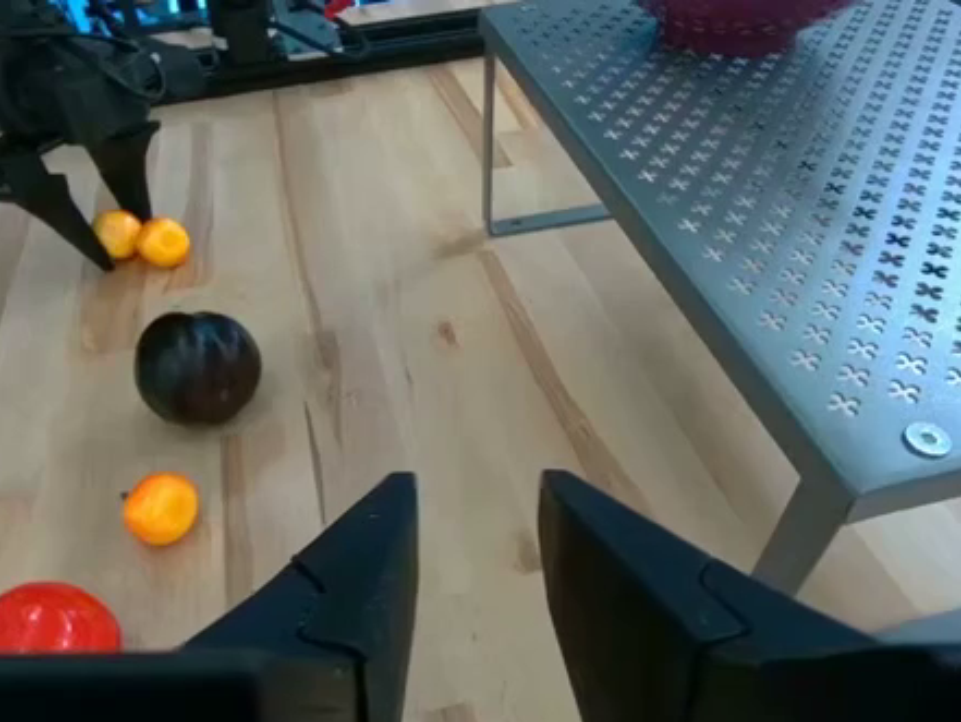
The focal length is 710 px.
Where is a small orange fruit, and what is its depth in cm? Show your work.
Pixel: (160, 504)
Edges: (125, 509), (197, 509)
Size in the image = 197 − 125 = 72 px
Physical size ≈ 3.0 cm
Depth = focal length × physical size / size in the image = 710 × 3.0 / 72 = 29.6 cm
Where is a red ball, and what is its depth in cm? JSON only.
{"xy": [44, 618], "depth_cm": 24.7}
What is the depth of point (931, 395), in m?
0.17
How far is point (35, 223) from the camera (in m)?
0.52
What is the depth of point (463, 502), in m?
0.32
